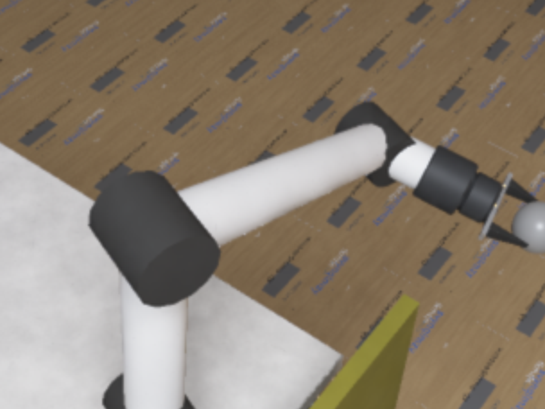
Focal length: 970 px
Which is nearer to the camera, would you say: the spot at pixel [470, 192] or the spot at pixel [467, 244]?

the spot at pixel [470, 192]

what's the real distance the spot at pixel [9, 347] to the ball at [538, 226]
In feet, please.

2.2 feet

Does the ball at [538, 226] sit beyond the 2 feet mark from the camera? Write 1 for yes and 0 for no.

1

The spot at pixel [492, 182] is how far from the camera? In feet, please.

4.0 feet

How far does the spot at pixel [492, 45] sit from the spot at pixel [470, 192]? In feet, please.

5.9 feet

